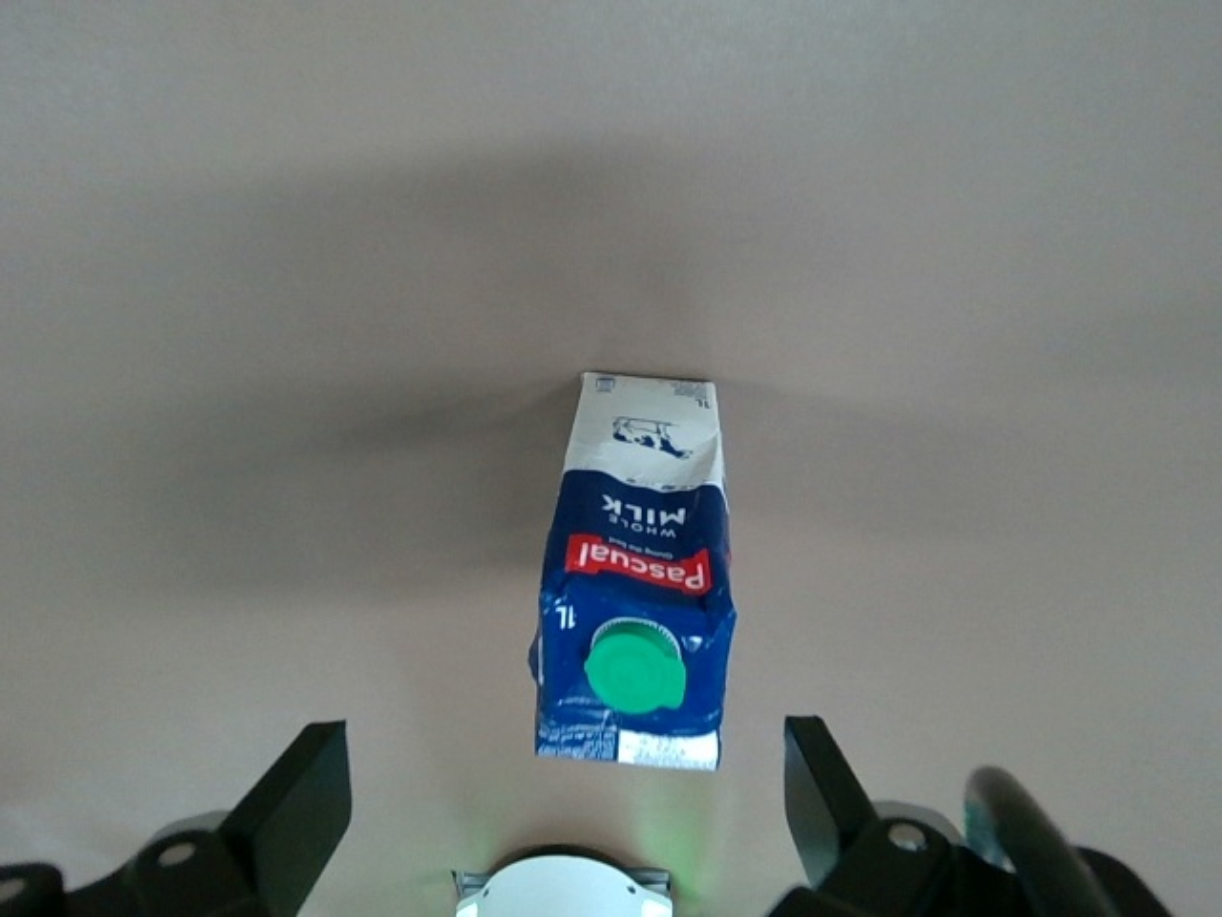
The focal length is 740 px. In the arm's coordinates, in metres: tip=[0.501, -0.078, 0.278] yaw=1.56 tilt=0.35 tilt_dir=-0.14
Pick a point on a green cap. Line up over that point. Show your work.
Green cap: pixel (634, 667)
Spot straight below the gripper: (614, 345)
Offset right in the picture ~ 0.015 m
Offset up in the picture ~ -0.050 m
Picture right, in the arm's axes = (cos(yaw), sin(yaw)) = (cos(1.56), sin(1.56)) = (0.011, 1.000)
Picture up, in the arm's axes = (-sin(yaw), cos(yaw)) = (-1.000, 0.011)
Move = offset right * picture right + offset up * picture up = 0.015 * (0.011, 1.000) + (-0.050) * (-1.000, 0.011) = (0.050, 0.014) m
Target = tip + move = (0.501, -0.078) + (0.050, 0.014) = (0.551, -0.064) m
Distance to move = sqrt(0.050**2 + 0.014**2) = 0.052 m
Lined up before moving (within 0.02 m)? 0.052 >= 0.02, so no
